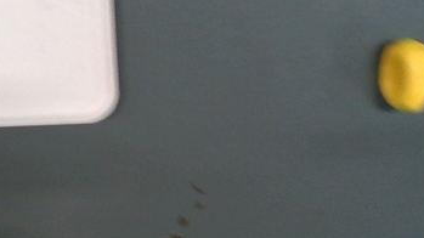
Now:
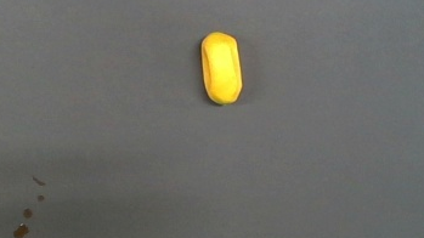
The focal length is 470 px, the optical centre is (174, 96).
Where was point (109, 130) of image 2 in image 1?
[279, 137]
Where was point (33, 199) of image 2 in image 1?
[190, 207]
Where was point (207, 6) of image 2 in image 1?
[393, 11]
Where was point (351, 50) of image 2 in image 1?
out of view
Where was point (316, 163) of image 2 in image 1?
out of view
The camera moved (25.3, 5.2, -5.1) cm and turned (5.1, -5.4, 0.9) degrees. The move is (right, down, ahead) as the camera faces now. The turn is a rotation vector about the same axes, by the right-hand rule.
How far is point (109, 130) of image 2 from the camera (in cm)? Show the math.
Match in image 1: (279, 137)
Lens distortion: small
With the camera's turn undone = (279, 137) rotated by (-5.1, 5.4, -0.9) degrees = (329, 179)
Parallax in x = 329 - 109 = 220 px
Pixels from centre = 329 - 174 = 155 px
Depth = (focal length · move right - pixels from centre · move ahead) / parallax = (470 · 25.3 - 155 · (-5.1)) / 220 = (11891 - (-790.5)) / 220 = 12681.5 / 220 = 57.6 cm
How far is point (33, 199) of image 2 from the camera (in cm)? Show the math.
Match in image 1: (190, 207)
Lens distortion: small
With the camera's turn undone = (190, 207) rotated by (-5.1, 5.4, -0.9) degrees = (238, 253)
Parallax in x = 238 - 33 = 205 px
Pixels from centre = 238 - 174 = 64 px
Depth = (focal length · move right - pixels from centre · move ahead) / parallax = (470 · 25.3 - 64 · (-5.1)) / 205 = (11891 - (-326.4)) / 205 = 12217.4 / 205 = 59.6 cm
